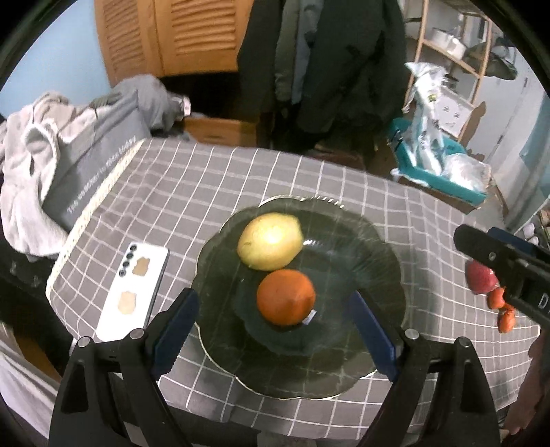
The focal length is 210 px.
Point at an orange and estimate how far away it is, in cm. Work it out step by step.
Location: (285, 297)
Endpoints: (256, 298), (315, 298)
Size in pixels = 315 - 256 = 59 px
True size ~ 6.3 cm
Distance from the camera = focal length * true size / size in pixels = 210 * 6.3 / 59 = 22.4 cm
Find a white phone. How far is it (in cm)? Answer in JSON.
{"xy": [133, 292], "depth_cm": 22.8}
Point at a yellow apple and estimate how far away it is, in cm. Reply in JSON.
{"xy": [270, 240], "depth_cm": 23.1}
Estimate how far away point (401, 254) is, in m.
0.262
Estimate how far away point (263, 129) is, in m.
0.741
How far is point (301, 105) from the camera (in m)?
0.467
